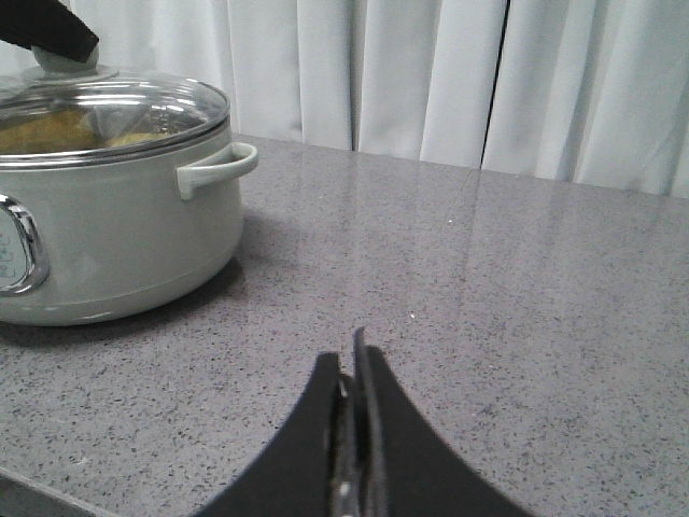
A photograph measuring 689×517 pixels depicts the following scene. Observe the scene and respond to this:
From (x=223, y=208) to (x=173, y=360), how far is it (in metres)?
0.12

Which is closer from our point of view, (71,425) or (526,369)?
(71,425)

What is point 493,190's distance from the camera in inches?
27.59

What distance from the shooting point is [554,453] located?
0.32 m

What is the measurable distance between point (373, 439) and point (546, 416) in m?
0.30

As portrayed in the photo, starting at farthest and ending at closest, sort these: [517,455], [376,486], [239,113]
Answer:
[239,113], [517,455], [376,486]

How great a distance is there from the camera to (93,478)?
0.29 m

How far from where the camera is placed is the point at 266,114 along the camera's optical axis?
863mm

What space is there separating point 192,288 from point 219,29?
0.55 metres

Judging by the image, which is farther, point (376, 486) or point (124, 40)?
point (124, 40)

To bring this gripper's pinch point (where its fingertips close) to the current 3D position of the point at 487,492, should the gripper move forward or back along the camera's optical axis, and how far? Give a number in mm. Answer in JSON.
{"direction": "back", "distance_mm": 51}

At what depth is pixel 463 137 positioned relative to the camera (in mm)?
765

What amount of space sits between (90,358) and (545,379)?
31.9cm

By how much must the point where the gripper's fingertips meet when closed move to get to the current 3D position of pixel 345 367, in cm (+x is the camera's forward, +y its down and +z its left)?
(-1.4, -0.8, 0.2)

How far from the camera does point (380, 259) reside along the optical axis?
521 millimetres

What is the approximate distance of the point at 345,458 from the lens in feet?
0.30

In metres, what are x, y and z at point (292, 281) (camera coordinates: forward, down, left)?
(0.477, 0.032, 0.044)

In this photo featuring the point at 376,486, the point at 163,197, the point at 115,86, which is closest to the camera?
the point at 376,486

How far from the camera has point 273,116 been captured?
860mm

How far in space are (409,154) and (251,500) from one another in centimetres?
77.3

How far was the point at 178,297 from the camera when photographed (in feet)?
1.38

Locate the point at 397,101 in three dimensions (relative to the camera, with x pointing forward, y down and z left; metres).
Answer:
(0.784, -0.213, -0.083)

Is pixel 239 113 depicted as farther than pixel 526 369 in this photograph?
Yes

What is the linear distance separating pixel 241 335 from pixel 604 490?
255 millimetres

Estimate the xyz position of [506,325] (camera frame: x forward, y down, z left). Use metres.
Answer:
(0.428, 0.064, -0.133)

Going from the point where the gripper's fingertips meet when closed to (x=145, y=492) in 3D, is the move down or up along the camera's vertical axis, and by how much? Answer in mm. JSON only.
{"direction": "down", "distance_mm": 98}

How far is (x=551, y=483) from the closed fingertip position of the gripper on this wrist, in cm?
23.5
